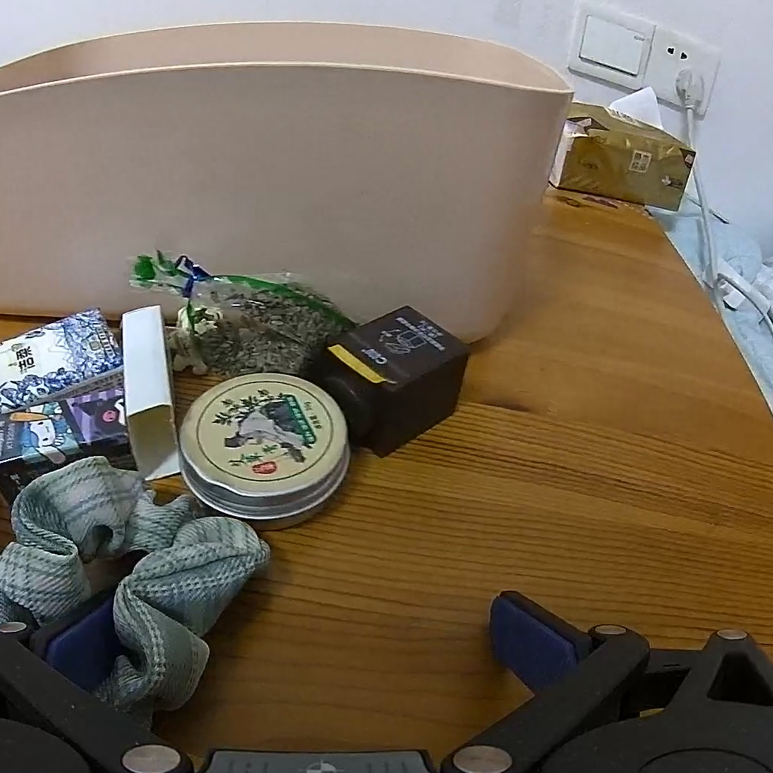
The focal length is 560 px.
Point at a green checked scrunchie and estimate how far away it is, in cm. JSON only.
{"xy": [116, 541], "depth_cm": 12.8}
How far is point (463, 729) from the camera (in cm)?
13.6
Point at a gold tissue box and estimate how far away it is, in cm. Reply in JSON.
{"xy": [626, 165], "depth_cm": 36.5}
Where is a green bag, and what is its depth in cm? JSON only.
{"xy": [251, 315], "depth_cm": 18.1}
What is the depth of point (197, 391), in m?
0.212
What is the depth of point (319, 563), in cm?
16.8
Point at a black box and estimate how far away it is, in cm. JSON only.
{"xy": [401, 375], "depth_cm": 17.6}
